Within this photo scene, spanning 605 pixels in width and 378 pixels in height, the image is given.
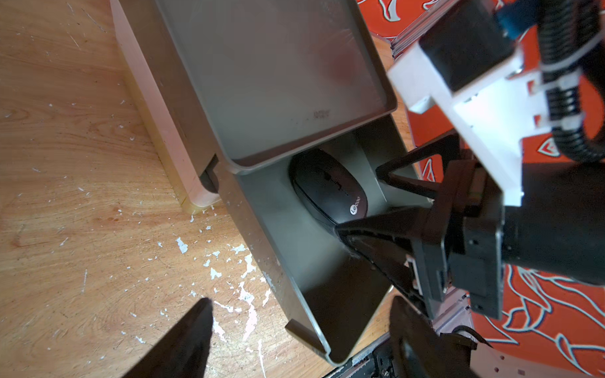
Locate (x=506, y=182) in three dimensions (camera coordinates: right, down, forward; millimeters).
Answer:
(106, -3, 116)

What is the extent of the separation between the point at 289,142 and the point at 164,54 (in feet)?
0.304

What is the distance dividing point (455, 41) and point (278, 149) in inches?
4.06

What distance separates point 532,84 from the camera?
10.2cm

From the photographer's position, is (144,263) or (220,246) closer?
(144,263)

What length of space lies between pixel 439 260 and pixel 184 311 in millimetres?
291

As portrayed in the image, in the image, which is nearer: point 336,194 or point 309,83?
point 309,83

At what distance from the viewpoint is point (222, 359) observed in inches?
11.54

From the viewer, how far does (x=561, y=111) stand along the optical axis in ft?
0.317

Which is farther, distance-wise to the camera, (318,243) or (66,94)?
(66,94)

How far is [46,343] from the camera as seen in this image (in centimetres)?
21.4

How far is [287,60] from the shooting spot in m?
0.168

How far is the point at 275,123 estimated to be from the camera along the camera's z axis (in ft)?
0.497

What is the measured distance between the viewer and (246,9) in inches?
6.09

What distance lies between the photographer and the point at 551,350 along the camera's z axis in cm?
53.9

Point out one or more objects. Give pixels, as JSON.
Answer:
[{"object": "pale slab", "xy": [159, 128]}]

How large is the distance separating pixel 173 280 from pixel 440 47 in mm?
331

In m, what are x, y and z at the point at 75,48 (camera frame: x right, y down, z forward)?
(-0.278, -0.160, 0.264)
